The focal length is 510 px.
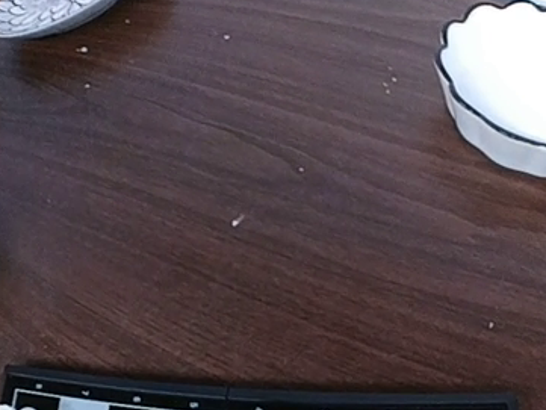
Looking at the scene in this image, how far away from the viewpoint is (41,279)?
314 mm

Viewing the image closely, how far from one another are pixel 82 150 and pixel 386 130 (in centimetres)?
22.1

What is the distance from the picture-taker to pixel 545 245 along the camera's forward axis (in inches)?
10.59

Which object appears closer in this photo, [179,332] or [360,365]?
[360,365]

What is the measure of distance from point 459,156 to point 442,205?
0.040 m

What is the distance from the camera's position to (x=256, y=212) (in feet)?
1.025

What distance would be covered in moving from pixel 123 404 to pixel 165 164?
16.5 cm

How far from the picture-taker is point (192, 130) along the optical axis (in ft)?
1.177

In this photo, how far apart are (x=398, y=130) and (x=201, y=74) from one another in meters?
0.159

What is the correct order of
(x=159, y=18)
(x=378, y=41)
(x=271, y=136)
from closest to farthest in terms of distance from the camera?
(x=271, y=136), (x=378, y=41), (x=159, y=18)

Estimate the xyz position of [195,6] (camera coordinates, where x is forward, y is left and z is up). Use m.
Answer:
(0.444, 0.071, 0.181)

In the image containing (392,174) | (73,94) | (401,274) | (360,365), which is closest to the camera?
(360,365)

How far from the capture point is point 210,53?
0.402 meters

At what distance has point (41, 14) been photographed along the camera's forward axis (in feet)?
1.570

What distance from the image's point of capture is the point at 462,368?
9.49 inches

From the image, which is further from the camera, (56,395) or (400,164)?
(400,164)

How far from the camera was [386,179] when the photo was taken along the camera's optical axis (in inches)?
12.23

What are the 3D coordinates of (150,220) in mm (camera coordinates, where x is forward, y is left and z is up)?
(323, 78, -9)

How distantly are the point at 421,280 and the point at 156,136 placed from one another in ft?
0.683

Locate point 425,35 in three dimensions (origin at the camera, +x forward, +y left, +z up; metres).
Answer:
(0.378, -0.118, 0.135)

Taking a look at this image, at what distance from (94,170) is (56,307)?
0.344 feet

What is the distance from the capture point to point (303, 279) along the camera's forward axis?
284 millimetres

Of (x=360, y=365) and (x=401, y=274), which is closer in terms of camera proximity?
(x=360, y=365)
